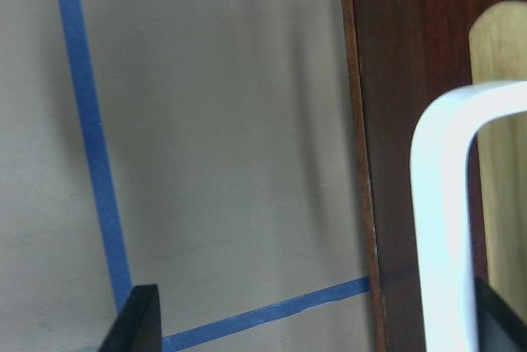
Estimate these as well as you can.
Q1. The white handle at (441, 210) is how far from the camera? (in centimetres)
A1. 13.5cm

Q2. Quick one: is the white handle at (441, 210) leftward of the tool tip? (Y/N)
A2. N

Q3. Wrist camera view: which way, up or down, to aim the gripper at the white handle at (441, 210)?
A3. up

